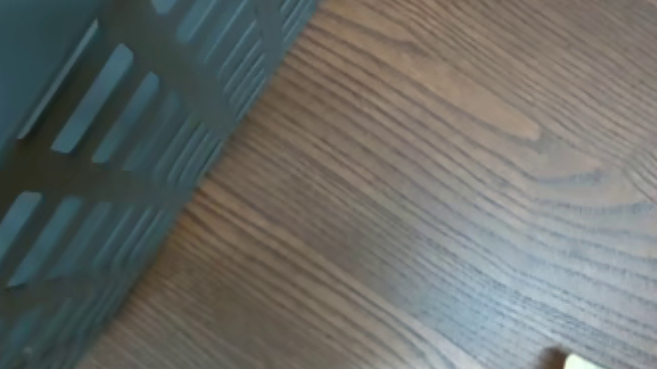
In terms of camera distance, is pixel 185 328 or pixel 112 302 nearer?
pixel 112 302

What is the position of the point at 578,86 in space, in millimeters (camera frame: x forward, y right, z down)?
(348, 135, -53)

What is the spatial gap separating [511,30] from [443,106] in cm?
5.5

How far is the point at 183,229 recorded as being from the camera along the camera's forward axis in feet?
1.132

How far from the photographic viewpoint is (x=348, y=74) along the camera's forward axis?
0.351 m

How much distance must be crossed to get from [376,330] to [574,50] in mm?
184

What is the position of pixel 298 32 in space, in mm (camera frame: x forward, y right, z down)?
(336, -15, -76)

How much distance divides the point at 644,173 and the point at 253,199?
8.28 inches

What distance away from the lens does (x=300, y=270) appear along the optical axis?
1.119ft

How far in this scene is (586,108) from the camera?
0.346 metres

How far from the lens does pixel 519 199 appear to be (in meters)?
0.342

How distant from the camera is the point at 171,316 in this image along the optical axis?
0.341 meters

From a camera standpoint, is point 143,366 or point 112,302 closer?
point 112,302

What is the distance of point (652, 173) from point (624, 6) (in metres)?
0.091

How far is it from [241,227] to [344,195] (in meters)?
0.057

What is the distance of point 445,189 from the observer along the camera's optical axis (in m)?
0.344

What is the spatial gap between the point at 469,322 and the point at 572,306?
0.184 feet

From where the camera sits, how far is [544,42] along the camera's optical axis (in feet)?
1.151

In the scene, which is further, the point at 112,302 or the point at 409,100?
the point at 409,100

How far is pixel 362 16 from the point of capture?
1.163ft

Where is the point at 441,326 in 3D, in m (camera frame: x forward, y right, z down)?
(0.336, 0.060, 0.076)
